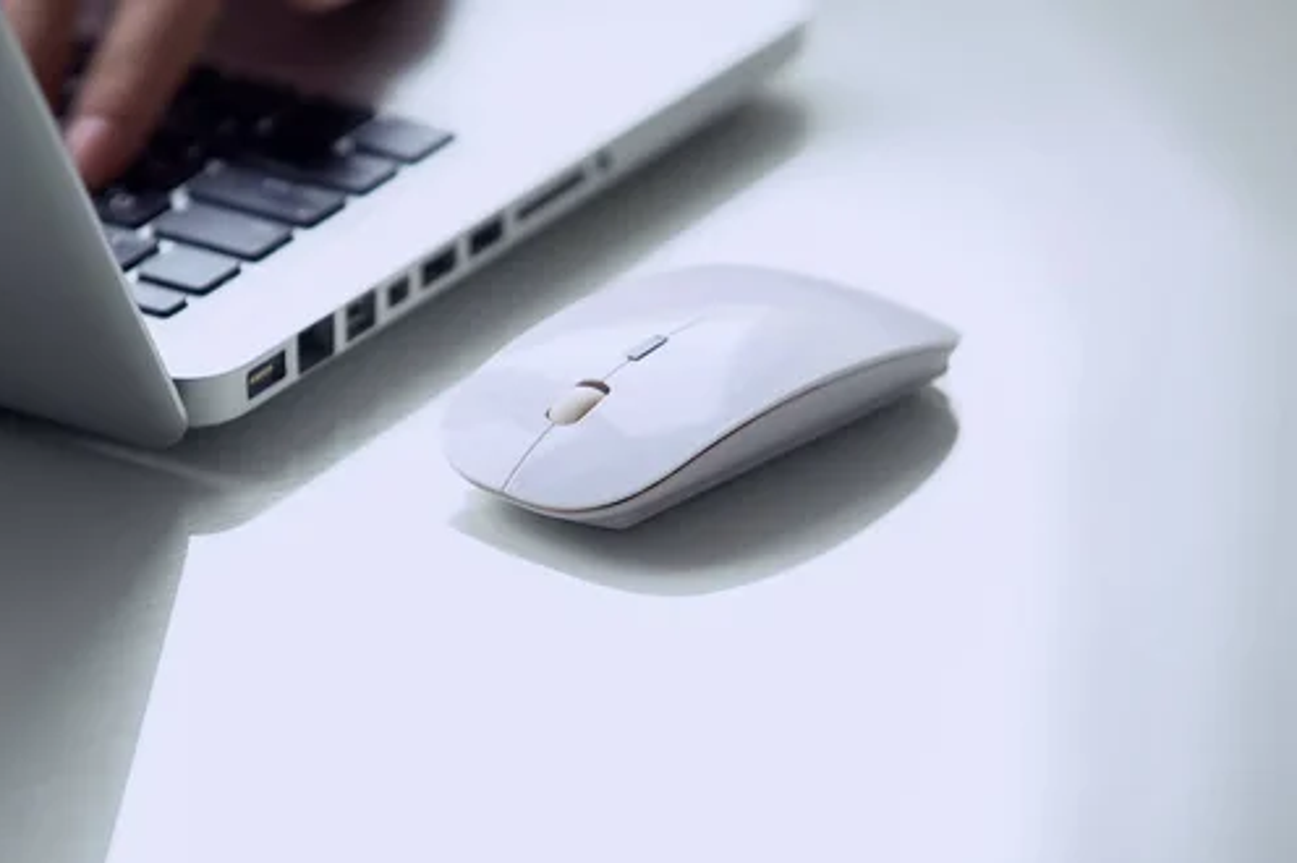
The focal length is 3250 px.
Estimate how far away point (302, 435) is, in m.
0.651
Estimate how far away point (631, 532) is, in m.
0.616
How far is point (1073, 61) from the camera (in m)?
0.812
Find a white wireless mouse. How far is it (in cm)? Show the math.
Position in the image: (678, 390)
Opposite edges: (448, 448), (950, 328)
Size in pixels = √((950 - 448)² + (448 - 328)²) = 516 px
Physical size ≈ 9.8 cm
Depth = focal length · physical size / size in pixels = 3250 · 9.8 / 516 = 61.7 cm
